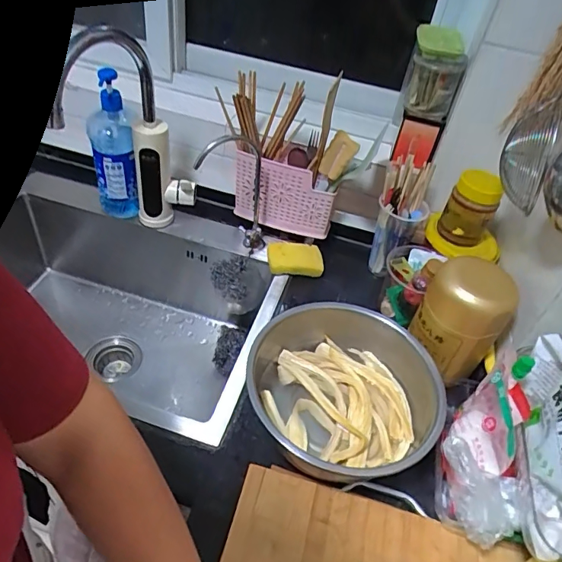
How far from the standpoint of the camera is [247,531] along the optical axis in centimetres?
51.2

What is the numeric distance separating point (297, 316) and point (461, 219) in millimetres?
286

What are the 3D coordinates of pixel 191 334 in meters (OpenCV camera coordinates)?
(-0.183, 0.110, 0.937)

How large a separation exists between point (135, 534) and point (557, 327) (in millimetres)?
520

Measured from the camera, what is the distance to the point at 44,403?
30.5cm

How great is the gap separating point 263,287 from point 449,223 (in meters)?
0.330

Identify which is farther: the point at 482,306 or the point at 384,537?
the point at 482,306

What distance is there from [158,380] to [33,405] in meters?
0.606

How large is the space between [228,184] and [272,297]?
25.3cm

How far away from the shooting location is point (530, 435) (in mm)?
492

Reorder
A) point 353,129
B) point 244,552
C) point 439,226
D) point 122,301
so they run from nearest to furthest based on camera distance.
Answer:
point 244,552, point 439,226, point 353,129, point 122,301

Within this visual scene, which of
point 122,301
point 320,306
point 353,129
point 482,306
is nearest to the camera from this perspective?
point 482,306

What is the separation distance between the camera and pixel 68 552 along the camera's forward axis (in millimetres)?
539

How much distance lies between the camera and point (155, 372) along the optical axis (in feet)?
2.944

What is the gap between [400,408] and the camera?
24.03 inches

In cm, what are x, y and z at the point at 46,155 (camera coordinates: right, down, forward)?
(-49.8, -26.6, 97.2)

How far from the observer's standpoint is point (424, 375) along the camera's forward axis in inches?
23.79

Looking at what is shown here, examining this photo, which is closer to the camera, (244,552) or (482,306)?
(244,552)

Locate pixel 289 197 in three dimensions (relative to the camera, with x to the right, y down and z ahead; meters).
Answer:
(0.015, -0.145, 0.795)

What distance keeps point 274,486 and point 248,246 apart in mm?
424

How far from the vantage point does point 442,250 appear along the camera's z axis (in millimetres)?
715

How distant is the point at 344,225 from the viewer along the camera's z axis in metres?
0.859
